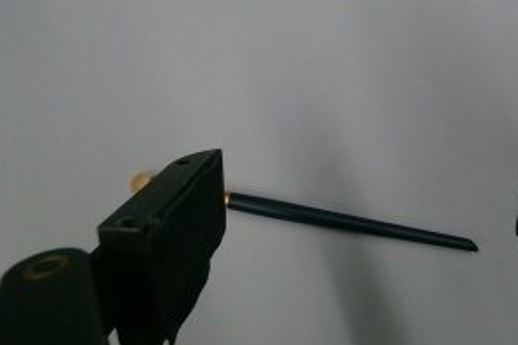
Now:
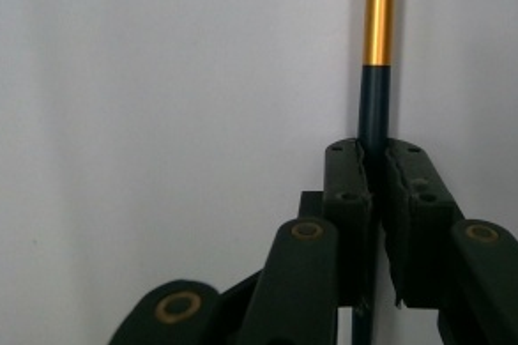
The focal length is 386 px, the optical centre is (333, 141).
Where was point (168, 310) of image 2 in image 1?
on the gripper
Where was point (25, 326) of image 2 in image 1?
out of view
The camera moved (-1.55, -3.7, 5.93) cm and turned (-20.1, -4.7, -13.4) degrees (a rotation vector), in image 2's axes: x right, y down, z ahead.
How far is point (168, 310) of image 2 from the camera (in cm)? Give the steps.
Same point in image 1: it moves with the camera, so can't triangulate
Estimated depth ≈ 5.3 cm
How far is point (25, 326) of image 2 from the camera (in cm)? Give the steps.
Same point in image 1: out of view, so can't triangulate
Estimated depth ≈ 13.8 cm
